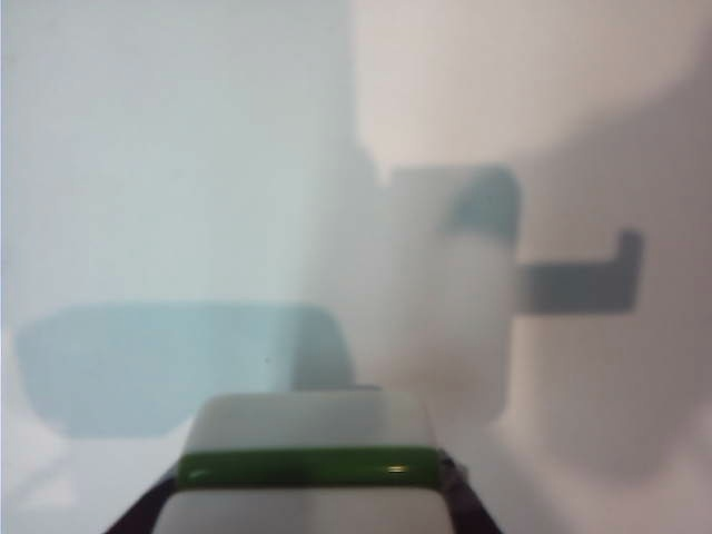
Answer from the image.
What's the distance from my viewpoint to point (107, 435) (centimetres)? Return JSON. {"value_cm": 12.9}
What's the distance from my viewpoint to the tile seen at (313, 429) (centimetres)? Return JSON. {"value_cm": 9.0}
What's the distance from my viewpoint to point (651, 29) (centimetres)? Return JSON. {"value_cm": 10.8}
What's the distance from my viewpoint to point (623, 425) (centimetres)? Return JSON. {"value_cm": 13.5}
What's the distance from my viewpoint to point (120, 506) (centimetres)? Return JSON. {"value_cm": 13.5}
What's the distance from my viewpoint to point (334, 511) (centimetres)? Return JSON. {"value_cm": 7.6}
